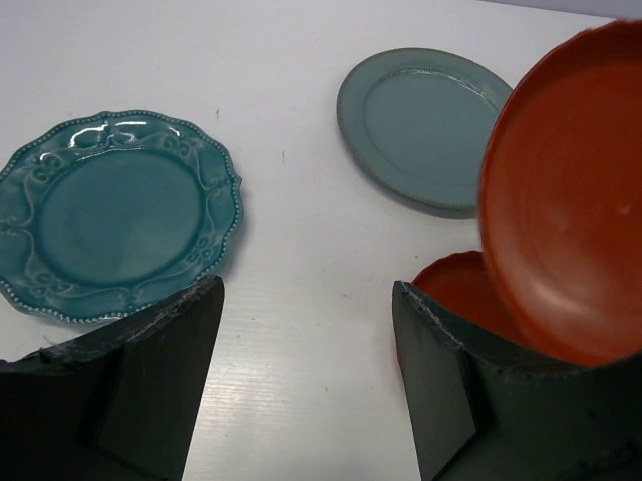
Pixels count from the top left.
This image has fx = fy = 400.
pixel (x=91, y=28) depth: 438 mm
pixel (x=226, y=200) depth: 335 mm
pixel (x=177, y=443) depth: 107 mm
pixel (x=547, y=148) depth: 197 mm
